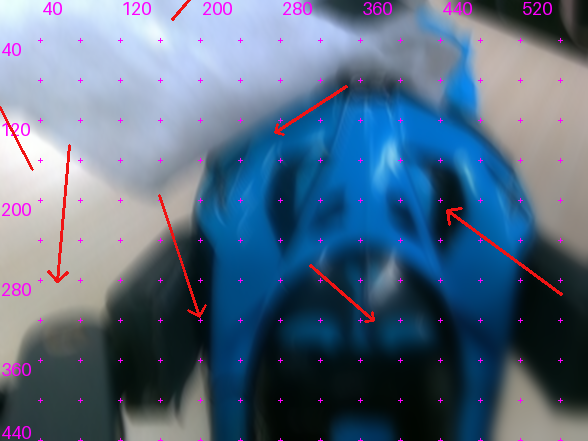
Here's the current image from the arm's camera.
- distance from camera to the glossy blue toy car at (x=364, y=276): 6.8 cm
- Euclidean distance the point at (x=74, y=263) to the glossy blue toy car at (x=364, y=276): 17.7 cm
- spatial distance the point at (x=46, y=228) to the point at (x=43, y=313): 4.8 cm
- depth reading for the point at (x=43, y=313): 18.2 cm
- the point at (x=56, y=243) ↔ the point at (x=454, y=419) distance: 20.0 cm
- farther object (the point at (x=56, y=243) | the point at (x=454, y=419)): the point at (x=56, y=243)
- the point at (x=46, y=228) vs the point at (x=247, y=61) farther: the point at (x=46, y=228)
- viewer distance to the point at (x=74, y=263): 19.8 cm
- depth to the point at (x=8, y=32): 7.9 cm
